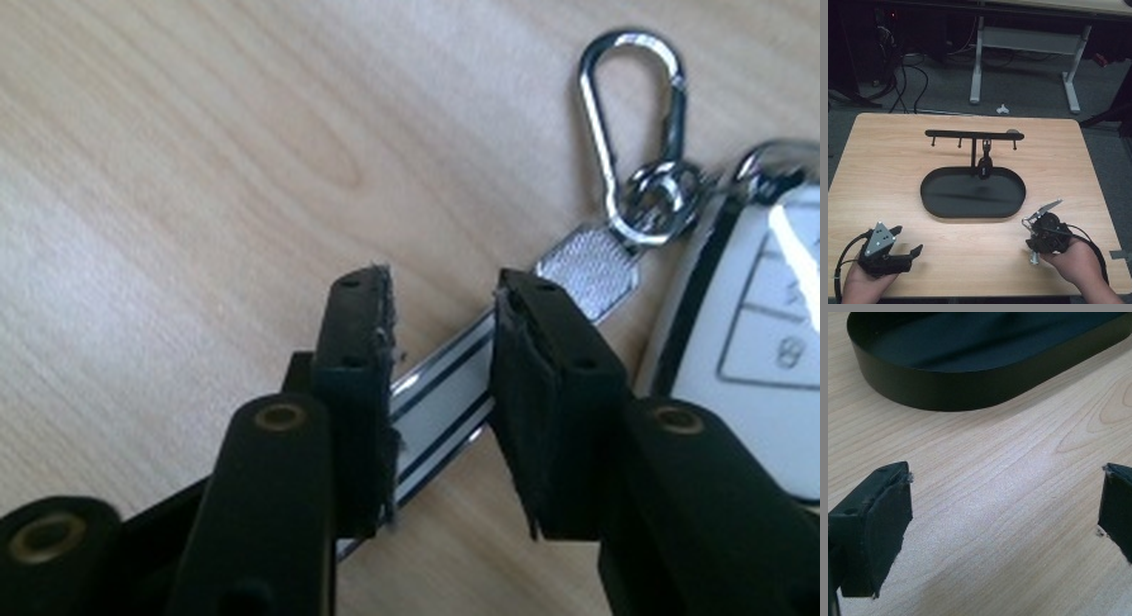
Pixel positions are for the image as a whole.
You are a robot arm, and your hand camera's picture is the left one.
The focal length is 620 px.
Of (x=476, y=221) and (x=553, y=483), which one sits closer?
(x=553, y=483)

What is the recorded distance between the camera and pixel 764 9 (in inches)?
5.12

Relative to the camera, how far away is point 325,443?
0.07 m

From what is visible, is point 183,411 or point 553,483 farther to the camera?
point 183,411

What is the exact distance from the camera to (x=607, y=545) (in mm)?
75

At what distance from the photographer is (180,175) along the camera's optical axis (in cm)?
13.0

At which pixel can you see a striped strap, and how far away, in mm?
(446, 385), 116 mm

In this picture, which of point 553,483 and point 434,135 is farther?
point 434,135

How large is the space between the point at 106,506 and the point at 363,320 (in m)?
0.04

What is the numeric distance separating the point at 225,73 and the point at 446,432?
8.8 cm

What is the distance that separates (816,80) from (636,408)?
100 mm

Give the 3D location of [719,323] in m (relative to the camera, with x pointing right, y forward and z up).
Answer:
(0.056, 0.113, -0.003)

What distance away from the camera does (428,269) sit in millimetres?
129

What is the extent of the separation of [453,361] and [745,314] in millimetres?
53

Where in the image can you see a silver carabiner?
[633, 92]

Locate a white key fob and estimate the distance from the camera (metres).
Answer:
(798, 329), 0.111 metres

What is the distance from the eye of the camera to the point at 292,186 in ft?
0.42

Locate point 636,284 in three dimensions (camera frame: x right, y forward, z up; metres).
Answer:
(0.046, 0.128, 0.005)

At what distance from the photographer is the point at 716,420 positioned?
7.1 cm

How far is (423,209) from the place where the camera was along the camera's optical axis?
129 millimetres
